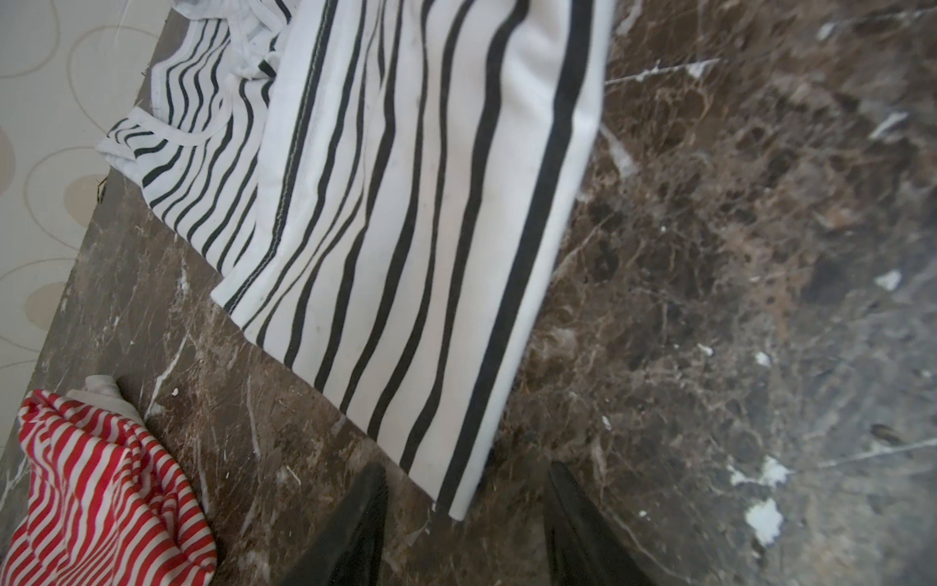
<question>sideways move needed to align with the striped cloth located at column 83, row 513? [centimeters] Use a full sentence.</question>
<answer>Measured sideways from the fingers, the position of the striped cloth located at column 83, row 513 is 22.5 cm left.</answer>
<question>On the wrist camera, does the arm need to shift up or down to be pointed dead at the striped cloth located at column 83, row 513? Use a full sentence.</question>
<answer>From the wrist cam's viewpoint, getting the tool on the striped cloth located at column 83, row 513 means going down.</answer>
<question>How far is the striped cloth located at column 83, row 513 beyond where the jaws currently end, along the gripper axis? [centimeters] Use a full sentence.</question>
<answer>Measured along the approach axis, the fingertips are short of the striped cloth located at column 83, row 513 by 6.1 cm.</answer>
